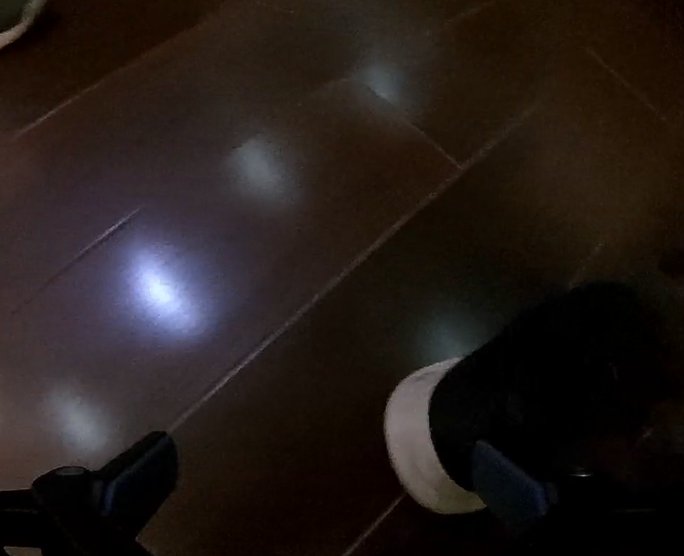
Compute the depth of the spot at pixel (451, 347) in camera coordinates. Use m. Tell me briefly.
It's 0.33 m away.

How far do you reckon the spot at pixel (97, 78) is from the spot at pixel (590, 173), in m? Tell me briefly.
It's about 0.41 m.

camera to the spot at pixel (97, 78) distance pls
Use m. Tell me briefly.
Approximately 0.36 m.

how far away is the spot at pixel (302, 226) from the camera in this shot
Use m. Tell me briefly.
The spot at pixel (302, 226) sits about 0.34 m away.

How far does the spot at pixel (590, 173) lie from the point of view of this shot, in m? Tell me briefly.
It's 0.43 m away.

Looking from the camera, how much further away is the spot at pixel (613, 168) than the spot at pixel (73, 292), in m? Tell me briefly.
by 0.15 m

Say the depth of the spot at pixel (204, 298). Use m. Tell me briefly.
It's roughly 0.30 m from the lens.

